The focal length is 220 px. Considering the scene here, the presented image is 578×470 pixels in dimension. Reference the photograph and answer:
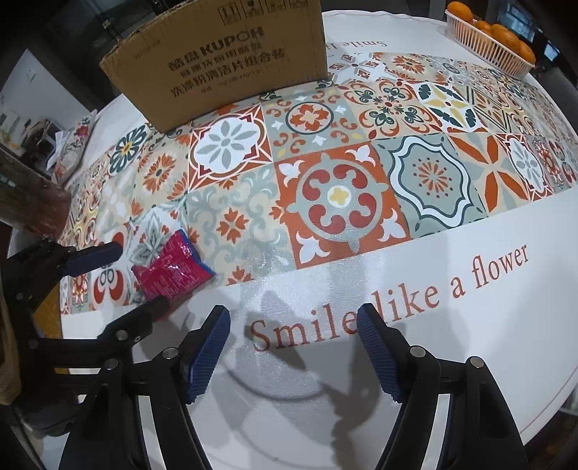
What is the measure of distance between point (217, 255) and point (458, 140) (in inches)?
10.64

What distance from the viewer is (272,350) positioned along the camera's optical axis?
0.153 m

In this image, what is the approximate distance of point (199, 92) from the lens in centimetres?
19.5

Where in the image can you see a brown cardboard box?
[224, 62]

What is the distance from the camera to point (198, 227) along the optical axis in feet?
0.624

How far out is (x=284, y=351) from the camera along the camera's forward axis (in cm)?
15.2

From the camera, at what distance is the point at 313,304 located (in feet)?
0.515

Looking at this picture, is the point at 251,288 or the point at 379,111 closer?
the point at 251,288

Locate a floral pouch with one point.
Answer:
(76, 145)

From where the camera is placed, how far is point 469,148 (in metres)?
0.163

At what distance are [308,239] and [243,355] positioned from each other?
0.104 metres

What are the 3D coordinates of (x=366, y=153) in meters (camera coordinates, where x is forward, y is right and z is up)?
(0.179, 0.067, 0.085)

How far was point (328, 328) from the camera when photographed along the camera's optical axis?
5.94 inches

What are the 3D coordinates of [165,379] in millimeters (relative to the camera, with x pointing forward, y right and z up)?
(60, -45, -46)

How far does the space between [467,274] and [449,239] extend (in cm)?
3.4

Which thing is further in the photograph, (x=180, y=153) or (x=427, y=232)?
(x=180, y=153)

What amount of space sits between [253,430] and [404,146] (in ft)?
0.935

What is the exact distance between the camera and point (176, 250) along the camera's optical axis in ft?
0.540

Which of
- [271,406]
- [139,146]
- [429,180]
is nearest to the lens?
[271,406]
